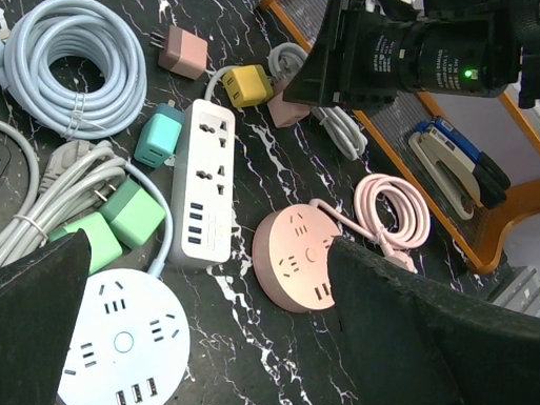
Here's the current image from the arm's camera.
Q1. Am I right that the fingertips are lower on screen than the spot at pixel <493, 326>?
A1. no

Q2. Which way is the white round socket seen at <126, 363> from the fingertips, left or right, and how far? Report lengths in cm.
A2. left 5.9 cm

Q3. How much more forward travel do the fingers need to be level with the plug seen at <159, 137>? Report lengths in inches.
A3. 7.2 in

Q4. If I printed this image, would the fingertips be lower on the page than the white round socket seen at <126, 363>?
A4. no

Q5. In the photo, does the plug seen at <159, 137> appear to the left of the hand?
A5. yes

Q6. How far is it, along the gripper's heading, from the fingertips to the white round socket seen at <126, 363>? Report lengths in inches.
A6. 0.6 in

